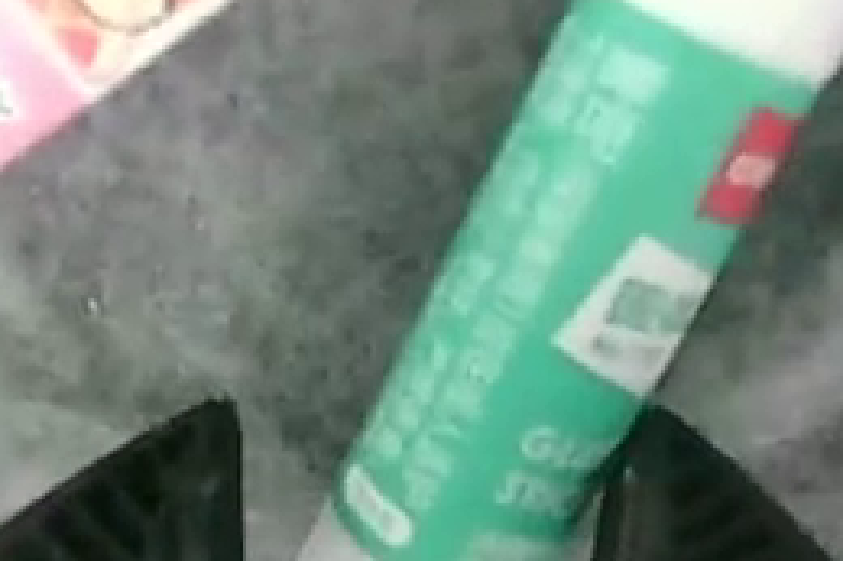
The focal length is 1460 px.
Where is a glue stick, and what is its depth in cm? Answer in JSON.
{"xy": [624, 196], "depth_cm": 10.5}
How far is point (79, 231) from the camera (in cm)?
12.5
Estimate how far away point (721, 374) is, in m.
0.130
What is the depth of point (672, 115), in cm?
10.3
